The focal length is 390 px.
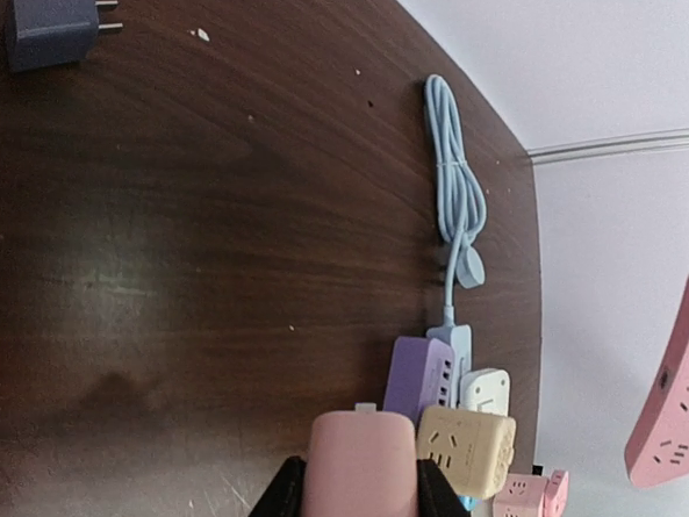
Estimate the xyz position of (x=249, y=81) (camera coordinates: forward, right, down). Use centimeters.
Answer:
(20.2, -5.4, -10.0)

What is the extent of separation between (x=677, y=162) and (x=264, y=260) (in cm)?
86.6

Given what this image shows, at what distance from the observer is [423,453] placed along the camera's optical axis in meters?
0.23

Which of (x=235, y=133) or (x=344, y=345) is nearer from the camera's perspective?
(x=235, y=133)

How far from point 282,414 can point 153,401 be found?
0.08 metres

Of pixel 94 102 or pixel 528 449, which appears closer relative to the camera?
pixel 94 102

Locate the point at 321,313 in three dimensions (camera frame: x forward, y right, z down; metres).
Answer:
(0.235, -0.014, 0.033)

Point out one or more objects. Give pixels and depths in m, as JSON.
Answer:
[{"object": "plug", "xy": [361, 472], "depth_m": 0.075}]

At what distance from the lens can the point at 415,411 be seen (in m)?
0.26

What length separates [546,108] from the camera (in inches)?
23.57

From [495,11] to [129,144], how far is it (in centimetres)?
43.5

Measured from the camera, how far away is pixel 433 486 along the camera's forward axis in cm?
7.4

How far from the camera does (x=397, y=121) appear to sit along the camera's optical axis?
0.32 meters

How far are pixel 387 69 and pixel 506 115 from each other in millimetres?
420

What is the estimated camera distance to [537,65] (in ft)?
1.58

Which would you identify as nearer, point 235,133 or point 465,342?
point 235,133

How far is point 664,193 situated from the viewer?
61.8 cm

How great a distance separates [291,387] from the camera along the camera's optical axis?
21.1cm
